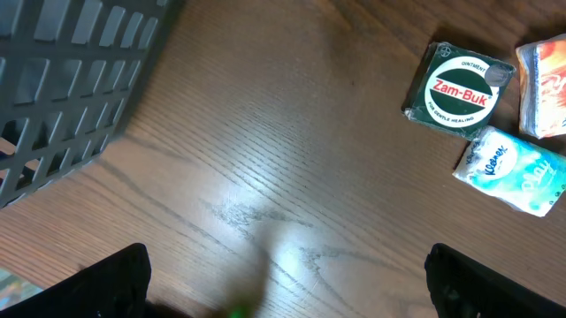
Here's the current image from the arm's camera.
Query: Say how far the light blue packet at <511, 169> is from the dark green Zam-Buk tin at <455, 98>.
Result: 7.5 cm
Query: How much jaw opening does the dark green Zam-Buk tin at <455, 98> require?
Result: 6.2 cm
